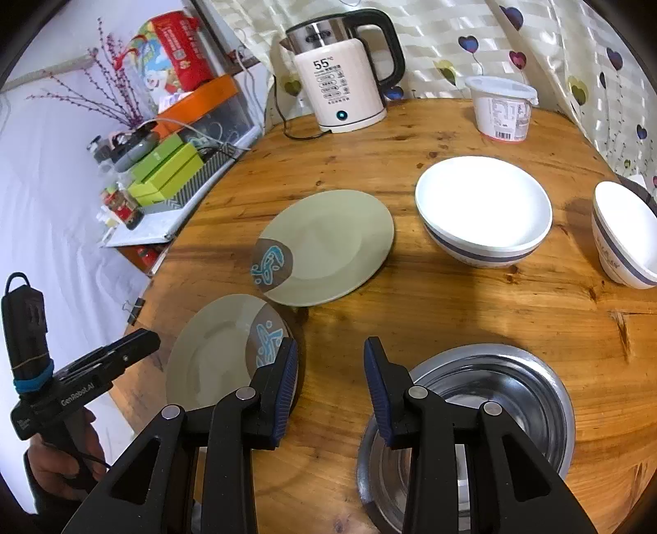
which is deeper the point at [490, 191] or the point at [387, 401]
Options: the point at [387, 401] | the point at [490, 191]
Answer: the point at [490, 191]
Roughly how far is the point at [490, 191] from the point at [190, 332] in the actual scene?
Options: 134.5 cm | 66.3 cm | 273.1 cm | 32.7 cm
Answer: 32.7 cm
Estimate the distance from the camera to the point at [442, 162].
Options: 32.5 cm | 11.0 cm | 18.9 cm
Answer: 18.9 cm
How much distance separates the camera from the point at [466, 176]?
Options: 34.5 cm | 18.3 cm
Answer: 18.3 cm
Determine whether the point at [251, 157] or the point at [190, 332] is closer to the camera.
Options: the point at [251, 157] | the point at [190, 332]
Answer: the point at [190, 332]
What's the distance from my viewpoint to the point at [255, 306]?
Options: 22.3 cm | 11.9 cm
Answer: 22.3 cm
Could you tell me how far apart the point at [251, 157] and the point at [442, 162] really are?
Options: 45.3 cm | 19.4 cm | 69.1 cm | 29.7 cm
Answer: 45.3 cm
